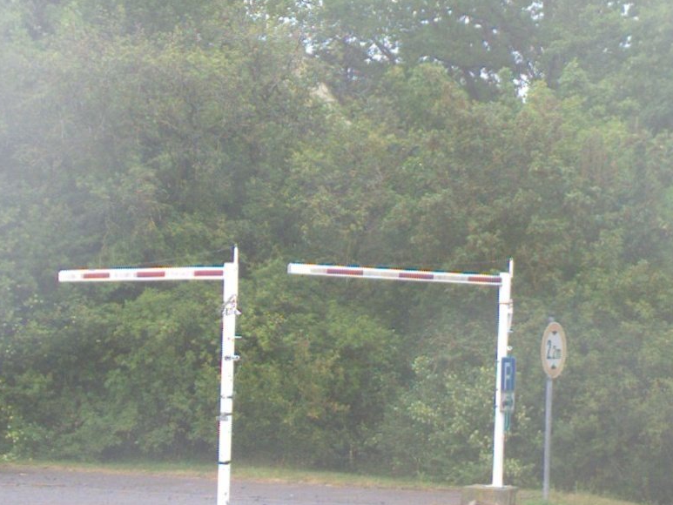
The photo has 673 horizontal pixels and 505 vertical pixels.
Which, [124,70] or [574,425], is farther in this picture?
[124,70]

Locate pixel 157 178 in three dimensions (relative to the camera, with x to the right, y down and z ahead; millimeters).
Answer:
(-2486, -1023, 41376)

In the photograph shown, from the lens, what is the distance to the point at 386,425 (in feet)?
136

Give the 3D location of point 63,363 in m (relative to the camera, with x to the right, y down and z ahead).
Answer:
(-3.77, 1.52, 41.23)

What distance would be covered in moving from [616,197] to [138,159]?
22.2ft

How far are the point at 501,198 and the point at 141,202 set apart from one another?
5039mm

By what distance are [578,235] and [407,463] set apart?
3961 mm

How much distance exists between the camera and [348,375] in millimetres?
39999

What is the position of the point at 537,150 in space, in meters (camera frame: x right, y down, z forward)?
(2.87, -1.45, 42.80)

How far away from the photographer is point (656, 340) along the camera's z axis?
41.0m

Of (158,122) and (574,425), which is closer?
(574,425)

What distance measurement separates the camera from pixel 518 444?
38465 mm

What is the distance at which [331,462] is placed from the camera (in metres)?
38.6

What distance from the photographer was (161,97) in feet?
135

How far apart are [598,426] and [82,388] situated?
7.51m

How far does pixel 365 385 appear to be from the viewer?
41.5 m

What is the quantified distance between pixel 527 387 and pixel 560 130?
957cm

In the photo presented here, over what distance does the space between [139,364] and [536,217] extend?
591 centimetres

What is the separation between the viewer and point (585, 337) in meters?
32.3

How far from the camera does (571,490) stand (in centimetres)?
3206
